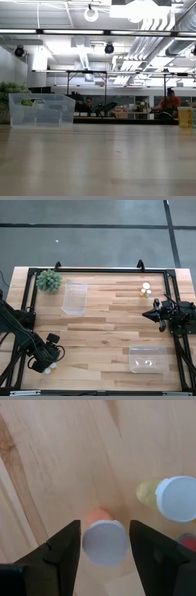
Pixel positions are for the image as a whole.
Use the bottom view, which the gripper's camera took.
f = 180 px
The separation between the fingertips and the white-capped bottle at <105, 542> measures 0.4 in.
